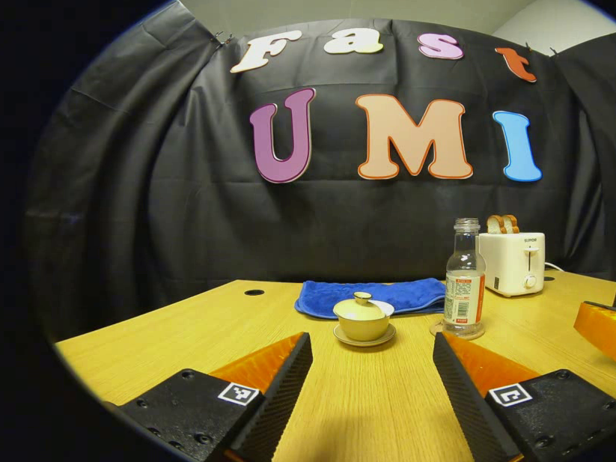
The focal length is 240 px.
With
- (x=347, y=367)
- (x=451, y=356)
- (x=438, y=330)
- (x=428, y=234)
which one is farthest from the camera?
(x=428, y=234)

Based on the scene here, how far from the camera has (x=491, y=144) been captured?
53.4cm

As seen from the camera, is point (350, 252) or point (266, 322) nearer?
point (266, 322)

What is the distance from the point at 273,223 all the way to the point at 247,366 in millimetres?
645

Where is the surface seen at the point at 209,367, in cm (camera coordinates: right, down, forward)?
(-14.0, 18.8, 24.1)

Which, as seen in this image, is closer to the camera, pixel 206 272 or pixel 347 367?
pixel 347 367

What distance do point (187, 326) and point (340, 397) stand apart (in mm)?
309

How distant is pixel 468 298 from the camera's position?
0.255 meters

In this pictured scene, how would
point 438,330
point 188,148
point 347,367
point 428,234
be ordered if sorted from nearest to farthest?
point 347,367, point 438,330, point 428,234, point 188,148

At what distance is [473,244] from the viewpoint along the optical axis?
0.271 metres

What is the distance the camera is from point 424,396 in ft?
0.524

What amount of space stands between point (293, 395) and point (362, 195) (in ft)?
2.019

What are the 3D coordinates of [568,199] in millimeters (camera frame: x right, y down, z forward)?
(879, -138, 447)

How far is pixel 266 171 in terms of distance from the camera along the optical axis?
721 millimetres

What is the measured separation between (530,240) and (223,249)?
2.843 ft

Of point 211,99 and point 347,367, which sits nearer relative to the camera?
point 347,367

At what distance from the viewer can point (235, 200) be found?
76.3 centimetres

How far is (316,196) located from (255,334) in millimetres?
463

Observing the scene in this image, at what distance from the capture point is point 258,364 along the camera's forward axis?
10.2cm

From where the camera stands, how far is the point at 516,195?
1.699 ft

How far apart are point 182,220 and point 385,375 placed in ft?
2.579

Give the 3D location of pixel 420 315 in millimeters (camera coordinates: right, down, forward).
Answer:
(198, 179, 378)

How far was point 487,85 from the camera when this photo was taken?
1.685ft
